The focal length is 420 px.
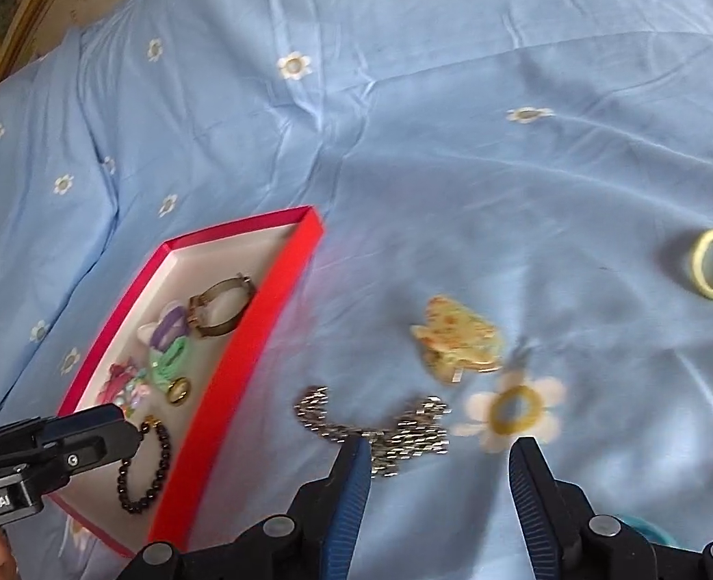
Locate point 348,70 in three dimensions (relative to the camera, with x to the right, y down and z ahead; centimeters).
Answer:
(-2.2, -28.7, 50.2)

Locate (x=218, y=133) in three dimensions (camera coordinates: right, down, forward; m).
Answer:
(-0.225, -0.248, 0.614)

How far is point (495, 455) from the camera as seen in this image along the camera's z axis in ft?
0.513

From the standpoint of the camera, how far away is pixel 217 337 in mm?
315

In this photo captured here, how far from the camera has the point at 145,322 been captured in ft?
1.287

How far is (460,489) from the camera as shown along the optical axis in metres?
0.151

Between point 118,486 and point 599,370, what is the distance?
31.2 centimetres

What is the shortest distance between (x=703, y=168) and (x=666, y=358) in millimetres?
154

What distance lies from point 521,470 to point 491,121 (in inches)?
14.30

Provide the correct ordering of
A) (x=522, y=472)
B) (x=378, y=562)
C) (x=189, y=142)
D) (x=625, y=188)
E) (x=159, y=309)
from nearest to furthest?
(x=522, y=472)
(x=378, y=562)
(x=625, y=188)
(x=159, y=309)
(x=189, y=142)

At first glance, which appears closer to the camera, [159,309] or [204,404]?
[204,404]

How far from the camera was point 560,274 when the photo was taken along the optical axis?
212mm

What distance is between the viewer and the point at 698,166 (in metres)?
0.202

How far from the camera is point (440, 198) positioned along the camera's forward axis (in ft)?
1.036

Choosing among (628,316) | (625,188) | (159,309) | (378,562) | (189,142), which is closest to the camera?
(378,562)

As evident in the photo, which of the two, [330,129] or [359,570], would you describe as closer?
[359,570]

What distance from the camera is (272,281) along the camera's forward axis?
0.294 metres

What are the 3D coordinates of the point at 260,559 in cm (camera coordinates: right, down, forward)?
(-2.0, 4.8, 6.5)

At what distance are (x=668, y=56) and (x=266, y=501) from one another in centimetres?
50.6

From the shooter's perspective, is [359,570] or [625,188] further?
[625,188]

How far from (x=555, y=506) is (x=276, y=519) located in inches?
2.33

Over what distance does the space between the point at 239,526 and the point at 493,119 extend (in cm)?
39.5

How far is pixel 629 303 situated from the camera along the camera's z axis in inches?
6.95
